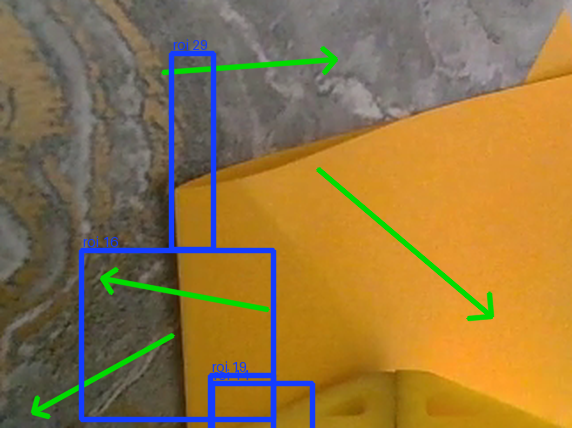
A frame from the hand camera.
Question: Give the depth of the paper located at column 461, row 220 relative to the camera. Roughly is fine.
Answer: Approx. 9 cm

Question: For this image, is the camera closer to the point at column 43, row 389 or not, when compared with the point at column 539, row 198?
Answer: Yes

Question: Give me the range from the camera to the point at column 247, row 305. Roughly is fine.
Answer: Approx. 7 cm

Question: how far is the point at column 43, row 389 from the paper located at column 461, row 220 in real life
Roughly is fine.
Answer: Approx. 6 cm

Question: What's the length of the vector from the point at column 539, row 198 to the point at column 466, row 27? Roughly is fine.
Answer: Approx. 3 cm

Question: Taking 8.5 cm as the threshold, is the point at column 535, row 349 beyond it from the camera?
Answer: Yes

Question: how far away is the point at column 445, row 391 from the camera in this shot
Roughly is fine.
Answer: Approx. 8 cm

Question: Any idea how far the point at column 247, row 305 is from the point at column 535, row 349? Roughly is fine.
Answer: Approx. 6 cm

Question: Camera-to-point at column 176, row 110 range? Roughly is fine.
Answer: Approx. 6 cm

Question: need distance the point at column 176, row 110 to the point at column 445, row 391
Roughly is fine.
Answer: Approx. 5 cm

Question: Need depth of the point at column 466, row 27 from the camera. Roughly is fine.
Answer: Approx. 9 cm

